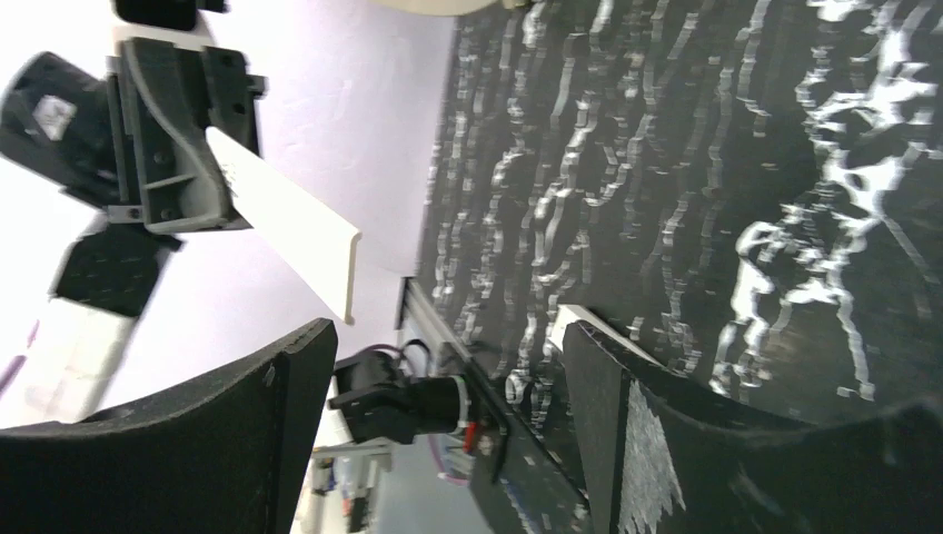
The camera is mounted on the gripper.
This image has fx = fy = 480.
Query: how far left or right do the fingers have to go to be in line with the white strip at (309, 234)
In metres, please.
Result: left: 0.042
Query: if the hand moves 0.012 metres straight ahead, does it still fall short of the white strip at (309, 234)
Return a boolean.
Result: True
